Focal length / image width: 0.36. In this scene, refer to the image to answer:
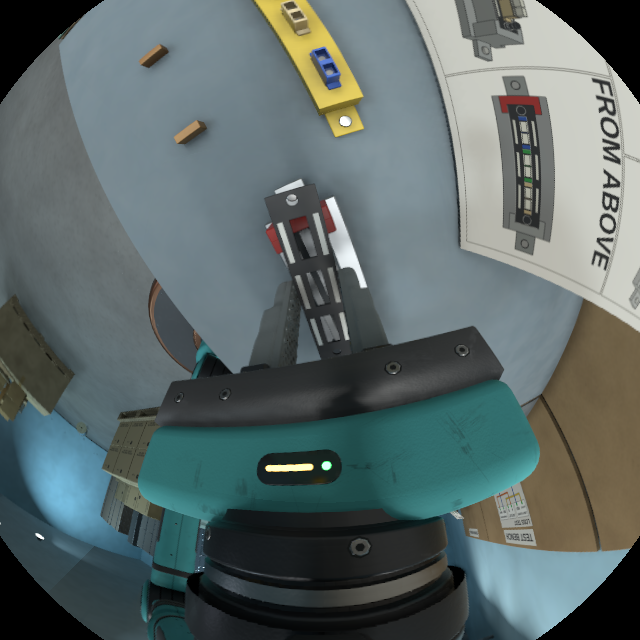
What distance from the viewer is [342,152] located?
146 mm

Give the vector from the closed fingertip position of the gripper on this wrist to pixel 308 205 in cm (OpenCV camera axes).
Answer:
(-0.5, -4.2, -3.4)

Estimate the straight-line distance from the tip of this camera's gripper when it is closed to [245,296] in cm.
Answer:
10.2

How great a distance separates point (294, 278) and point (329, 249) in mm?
29

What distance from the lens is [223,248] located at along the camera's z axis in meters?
0.191

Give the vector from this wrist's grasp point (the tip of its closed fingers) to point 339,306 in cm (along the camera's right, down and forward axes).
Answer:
(1.4, 1.2, 0.7)

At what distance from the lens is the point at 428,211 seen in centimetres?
17.3

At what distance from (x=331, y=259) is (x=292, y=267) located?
2.4 centimetres

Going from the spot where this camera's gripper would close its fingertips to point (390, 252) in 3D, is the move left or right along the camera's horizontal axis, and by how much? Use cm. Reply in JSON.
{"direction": "right", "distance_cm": 6.4}

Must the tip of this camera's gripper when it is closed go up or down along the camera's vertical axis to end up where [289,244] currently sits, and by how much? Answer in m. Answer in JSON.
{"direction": "up", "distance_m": 0.023}

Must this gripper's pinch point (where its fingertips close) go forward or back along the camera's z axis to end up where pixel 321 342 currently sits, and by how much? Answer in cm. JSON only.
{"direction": "forward", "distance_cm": 2.7}

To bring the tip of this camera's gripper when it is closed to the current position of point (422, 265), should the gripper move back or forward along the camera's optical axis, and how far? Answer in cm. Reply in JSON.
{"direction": "forward", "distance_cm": 5.3}

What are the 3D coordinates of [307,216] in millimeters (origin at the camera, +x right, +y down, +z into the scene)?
(-7, -58, 121)

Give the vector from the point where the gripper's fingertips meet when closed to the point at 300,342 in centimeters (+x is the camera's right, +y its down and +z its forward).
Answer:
(-2.1, 4.7, 10.9)

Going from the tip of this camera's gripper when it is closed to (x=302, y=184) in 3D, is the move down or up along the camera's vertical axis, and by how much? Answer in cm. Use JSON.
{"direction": "up", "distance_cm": 8.2}

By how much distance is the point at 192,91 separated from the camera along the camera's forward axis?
0.101 m

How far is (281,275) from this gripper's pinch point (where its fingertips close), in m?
0.071

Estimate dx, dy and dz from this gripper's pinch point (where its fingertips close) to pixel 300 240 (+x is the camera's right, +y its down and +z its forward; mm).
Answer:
(-14, -39, 19)

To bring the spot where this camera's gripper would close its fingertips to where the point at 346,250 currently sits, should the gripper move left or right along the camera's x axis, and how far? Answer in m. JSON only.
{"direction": "right", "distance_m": 0.023}

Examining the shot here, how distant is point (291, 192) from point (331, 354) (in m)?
0.124
